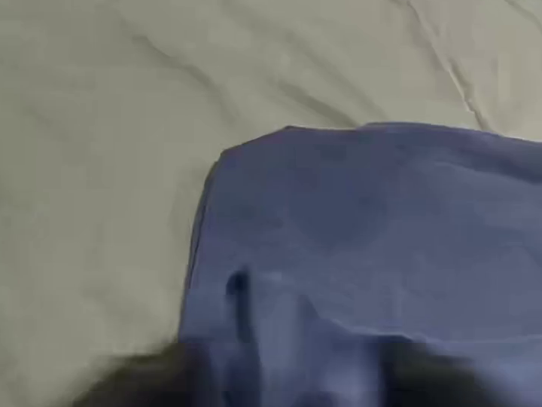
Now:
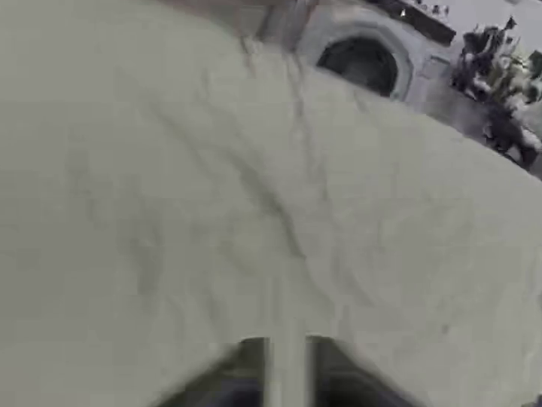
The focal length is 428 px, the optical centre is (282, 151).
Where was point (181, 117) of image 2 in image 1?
[185, 39]
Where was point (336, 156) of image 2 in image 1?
[465, 41]
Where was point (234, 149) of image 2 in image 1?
[297, 74]
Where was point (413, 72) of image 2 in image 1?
out of view
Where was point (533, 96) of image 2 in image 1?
out of view
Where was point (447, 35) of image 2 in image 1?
out of view
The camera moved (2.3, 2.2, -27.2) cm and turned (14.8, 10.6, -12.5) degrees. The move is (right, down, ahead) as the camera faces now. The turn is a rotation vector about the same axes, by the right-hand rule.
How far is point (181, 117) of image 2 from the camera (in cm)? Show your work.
Same point in image 1: (185, 39)
Lens distortion: small
Without the rotation = (185, 39) rotated by (-14.8, -10.6, 12.5) degrees = (119, 121)
Shift in x = 119 - 181 = -62 px
Pixels from centre = 119 - 282 = -163 px
Depth = (focal length · move right - pixels from centre · move ahead) / shift = (428 · 2.3 - (-163) · (-27.2)) / (-62) = (984.4 - 4433.6) / (-62) = -3449.2 / (-62) = 55.6 cm
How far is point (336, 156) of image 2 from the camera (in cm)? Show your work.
Same point in image 1: (465, 41)
Lens distortion: too large to triangulate
Estimated depth ≈ 70.0 cm
